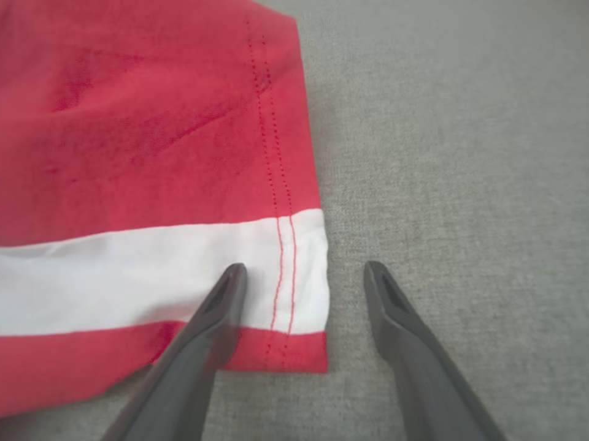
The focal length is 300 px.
Is distance camera to the spot at pixel [494, 195] smaller than 20cm?
=> yes
Using depth, how far is the spot at pixel [358, 286] from the spot at pixel [460, 207]?
=> about 4.7cm
please estimate depth for the spot at pixel [564, 393]
=> about 7.1cm
what is distance of the spot at pixel [358, 286] to the camera
=> about 10.1cm
